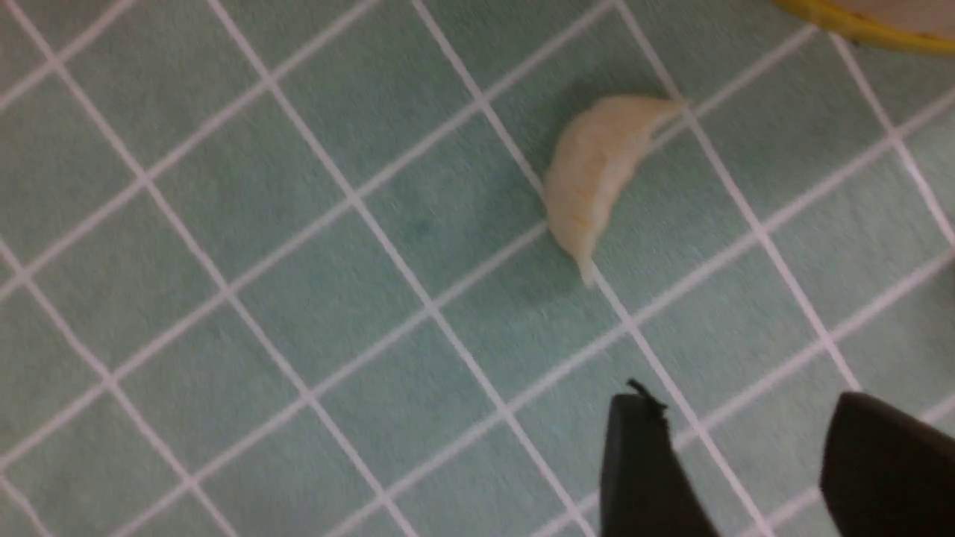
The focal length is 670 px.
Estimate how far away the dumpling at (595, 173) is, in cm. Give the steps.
Actual size ~ 4.8 cm
Edge pixels: (559, 244), (636, 95)
Size in pixels = sqrt((636 - 559)**2 + (244 - 95)**2) = 168 px
Distance from the camera = focal length * actual size / size in pixels = 670 * 4.8 / 168 = 19.1 cm
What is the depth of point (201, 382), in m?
0.21
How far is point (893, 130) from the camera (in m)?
0.21
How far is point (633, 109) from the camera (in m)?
0.19
